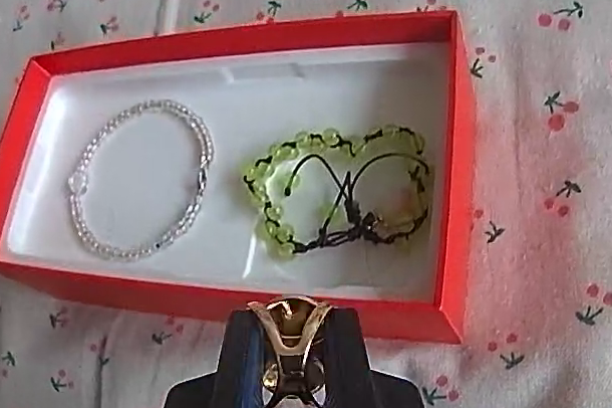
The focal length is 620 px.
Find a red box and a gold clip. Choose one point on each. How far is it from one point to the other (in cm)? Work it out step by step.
Red box: pixel (433, 316), depth ≈ 15.8 cm
Gold clip: pixel (294, 374), depth ≈ 12.0 cm
Gap in the image plane ≈ 3.7 cm
Depth gap = 15.8 - 12.0 = 3.8 cm
Total distance = sqrt(gap in the image plane^2 + depth gap^2) = sqrt(3.7^2 + 3.8^2) = 5.3 cm
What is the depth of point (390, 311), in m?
0.16
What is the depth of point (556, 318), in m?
0.18
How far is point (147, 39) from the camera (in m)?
0.23
